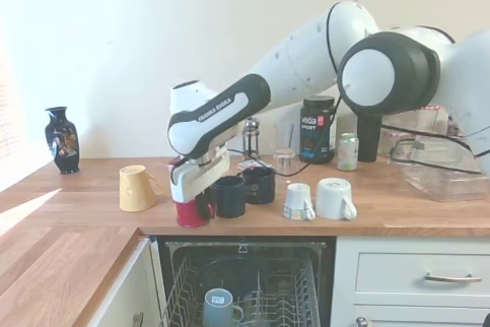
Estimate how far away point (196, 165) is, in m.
0.950
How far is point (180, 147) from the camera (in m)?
0.803
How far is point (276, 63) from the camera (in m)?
0.656
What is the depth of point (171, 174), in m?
0.910
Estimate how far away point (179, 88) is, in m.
0.871
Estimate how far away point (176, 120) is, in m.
0.792
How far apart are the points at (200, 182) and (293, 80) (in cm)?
38.6
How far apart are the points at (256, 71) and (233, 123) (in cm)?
9.6
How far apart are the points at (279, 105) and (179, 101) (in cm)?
26.8
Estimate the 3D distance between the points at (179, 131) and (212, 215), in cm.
32.4
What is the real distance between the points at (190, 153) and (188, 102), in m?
0.142
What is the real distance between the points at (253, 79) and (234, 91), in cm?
3.9
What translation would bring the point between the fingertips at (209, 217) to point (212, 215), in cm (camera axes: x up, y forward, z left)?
0.5, -0.6, -0.8
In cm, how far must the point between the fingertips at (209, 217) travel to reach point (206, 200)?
6.2
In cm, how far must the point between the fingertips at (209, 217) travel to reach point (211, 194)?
6.7
